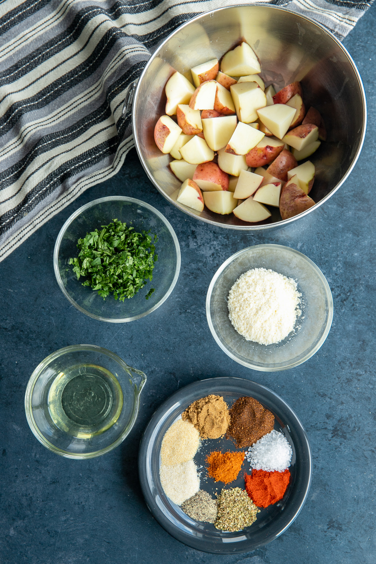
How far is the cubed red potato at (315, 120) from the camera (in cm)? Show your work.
Opposite edges: (304, 117), (326, 136)
Real size ≈ 2.5 cm
Size in the image = √((326 − 304)² + (136 − 117)²) = 29 px
Focal length ≈ 820 px
Depth = focal length × real size / size in the image = 820 × 2.5 / 29 = 70.7 cm
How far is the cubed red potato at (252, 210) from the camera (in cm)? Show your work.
Opposite edges: (247, 198), (265, 219)
Real size ≈ 2.4 cm
Size in the image = √((265 − 247)² + (219 − 198)²) = 28 px
Depth = focal length × real size / size in the image = 820 × 2.4 / 28 = 70.3 cm
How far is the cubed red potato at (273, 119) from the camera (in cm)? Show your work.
Opposite edges: (257, 109), (289, 125)
Real size ≈ 3.1 cm
Size in the image = √((289 − 257)² + (125 − 109)²) = 36 px
Depth = focal length × real size / size in the image = 820 × 3.1 / 36 = 70.6 cm
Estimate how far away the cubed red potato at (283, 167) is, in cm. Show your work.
Opposite edges: (290, 152), (274, 176)
Real size ≈ 2.5 cm
Size in the image = √((290 − 274)² + (176 − 152)²) = 29 px
Depth = focal length × real size / size in the image = 820 × 2.5 / 29 = 70.7 cm
